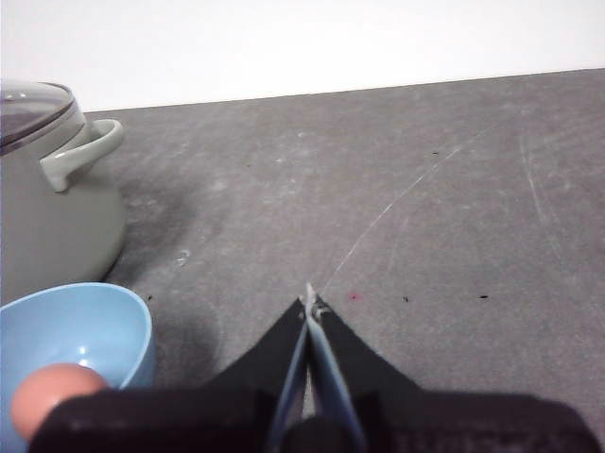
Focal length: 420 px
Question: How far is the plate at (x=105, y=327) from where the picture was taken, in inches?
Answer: It's 10.7 inches away.

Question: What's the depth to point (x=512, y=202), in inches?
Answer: Around 15.6 inches.

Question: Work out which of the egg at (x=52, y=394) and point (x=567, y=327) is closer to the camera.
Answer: Closer: the egg at (x=52, y=394)

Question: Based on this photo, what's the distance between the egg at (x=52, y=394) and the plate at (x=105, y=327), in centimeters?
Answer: About 5.8 centimeters apart.

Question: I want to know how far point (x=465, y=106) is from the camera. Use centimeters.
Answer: Roughly 62.1 centimeters.

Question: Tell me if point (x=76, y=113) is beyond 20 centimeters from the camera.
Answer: Yes.

